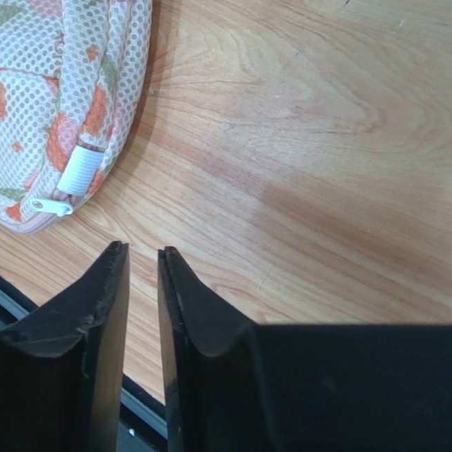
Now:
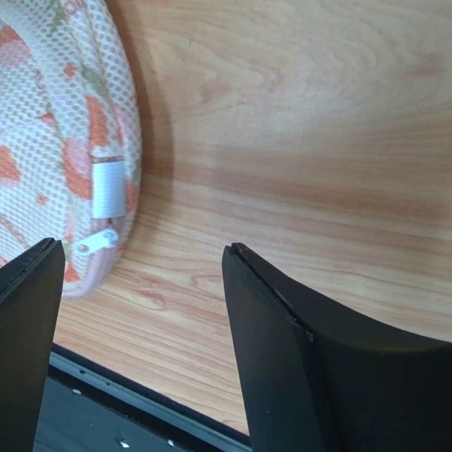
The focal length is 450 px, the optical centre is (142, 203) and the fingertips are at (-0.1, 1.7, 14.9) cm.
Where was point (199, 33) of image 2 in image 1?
[311, 47]
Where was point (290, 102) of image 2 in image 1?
[384, 148]
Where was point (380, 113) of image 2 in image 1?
out of view
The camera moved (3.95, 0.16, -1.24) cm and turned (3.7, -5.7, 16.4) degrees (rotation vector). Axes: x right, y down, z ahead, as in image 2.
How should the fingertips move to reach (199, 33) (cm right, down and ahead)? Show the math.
In image 1: (311, 47)
Lens distortion: small
With the camera's turn undone = (311, 47) rotated by (-3.7, 5.7, -16.4) degrees = (310, 25)
Parallax in x = 310 − 199 = 111 px
Pixels from centre = 310 − 142 = 168 px
Depth = (focal length × move right − pixels from centre × move ahead) / parallax = (450 × 3.95 − 168 × (-1.24)) / 111 = (1777.5 − (-208.32)) / 111 = 1985.82 / 111 = 17.9 cm
Right of the camera = (x − centre x) × depth / focal length = (199 − 142) × 17.9 / 450 = 2.3 cm
Down from the camera = (y − centre y) × depth / focal length = (33 − 203) × 17.9 / 450 = -6.8 cm
From the fingertips = (right, down, depth) − fingertips = (2.3, -6.8, 17.9) − (-0.1, 1.7, 14.9) = (2.4, -8.5, 3.0) cm
If I closed now, would that point be between the fingertips? no
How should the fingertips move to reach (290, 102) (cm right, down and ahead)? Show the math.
In image 1: (384, 148)
Lens distortion: small
With the camera's turn undone = (384, 148) rotated by (-3.7, 5.7, -16.4) degrees = (418, 99)
Parallax in x = 418 − 290 = 128 px
Pixels from centre = 418 − 142 = 276 px
Depth = (focal length × move right − pixels from centre × move ahead) / parallax = (450 × 3.95 − 276 × (-1.24)) / 128 = (1777.5 − (-342.24)) / 128 = 2119.74 / 128 = 16.6 cm
Right of the camera = (x − centre x) × depth / focal length = (290 − 142) × 16.6 / 450 = 5.5 cm
Down from the camera = (y − centre y) × depth / focal length = (102 − 203) × 16.6 / 450 = -3.7 cm
From the fingertips = (right, down, depth) − fingertips = (5.5, -3.7, 16.6) − (-0.1, 1.7, 14.9) = (5.6, -5.4, 1.7) cm
If I closed now, would that point be between the fingertips? no
